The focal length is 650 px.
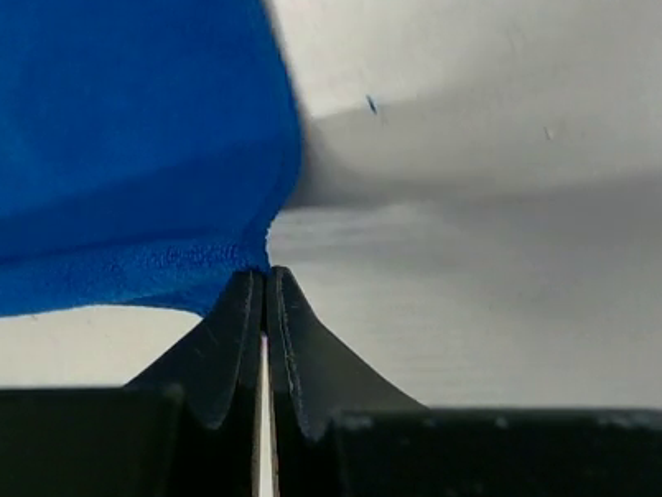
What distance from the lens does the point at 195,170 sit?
0.188 metres

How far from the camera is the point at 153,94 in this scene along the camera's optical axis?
181 mm

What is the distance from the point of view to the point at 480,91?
0.499 feet

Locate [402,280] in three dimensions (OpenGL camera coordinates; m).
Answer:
(0.019, -0.009, -0.184)

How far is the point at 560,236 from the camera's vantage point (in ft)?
0.525

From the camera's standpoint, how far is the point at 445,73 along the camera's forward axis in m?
0.153

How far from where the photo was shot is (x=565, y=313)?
0.168 m

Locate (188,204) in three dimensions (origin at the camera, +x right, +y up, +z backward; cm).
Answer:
(-4.3, 1.3, -19.2)

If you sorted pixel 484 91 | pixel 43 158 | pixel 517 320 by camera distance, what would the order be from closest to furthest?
pixel 484 91 < pixel 517 320 < pixel 43 158

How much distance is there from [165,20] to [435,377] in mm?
126

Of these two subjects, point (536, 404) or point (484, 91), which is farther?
point (536, 404)

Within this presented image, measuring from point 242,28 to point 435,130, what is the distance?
0.056 meters

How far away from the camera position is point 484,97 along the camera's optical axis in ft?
0.499

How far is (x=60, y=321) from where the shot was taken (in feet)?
0.850

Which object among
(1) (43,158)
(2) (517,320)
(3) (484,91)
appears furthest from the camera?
(1) (43,158)

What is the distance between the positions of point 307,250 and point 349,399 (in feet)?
0.378

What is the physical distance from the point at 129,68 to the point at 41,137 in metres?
0.050

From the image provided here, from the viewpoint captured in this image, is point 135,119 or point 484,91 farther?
point 135,119

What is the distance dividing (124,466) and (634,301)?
0.499ft

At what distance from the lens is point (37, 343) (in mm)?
273

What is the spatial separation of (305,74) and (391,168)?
0.033m

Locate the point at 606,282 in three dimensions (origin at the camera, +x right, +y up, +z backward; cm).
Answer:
(6.5, -0.8, -16.1)
